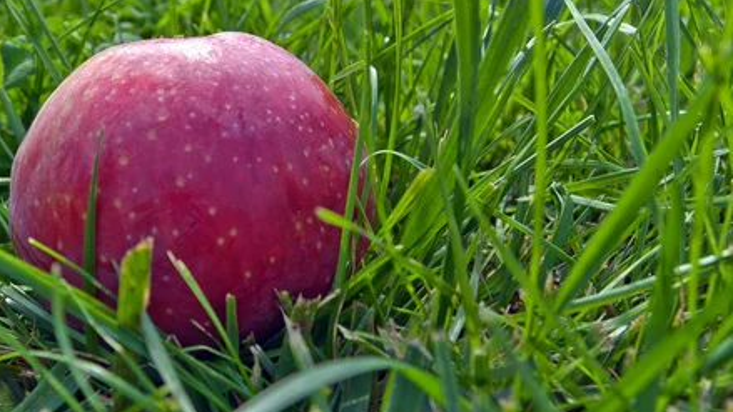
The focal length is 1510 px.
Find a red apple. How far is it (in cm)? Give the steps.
Position in the image: (191, 174)
Opposite edges: (20, 150), (344, 197)
Span in the image = sqrt((344 - 20)^2 + (197 - 150)^2) = 327 px
Real span: about 7.0 cm
Depth = focal length * real span / span in the image = 1510 * 7.0 / 327 = 32.3 cm
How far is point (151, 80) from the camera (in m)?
0.329
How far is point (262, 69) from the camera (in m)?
0.336
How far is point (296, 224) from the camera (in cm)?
32.3
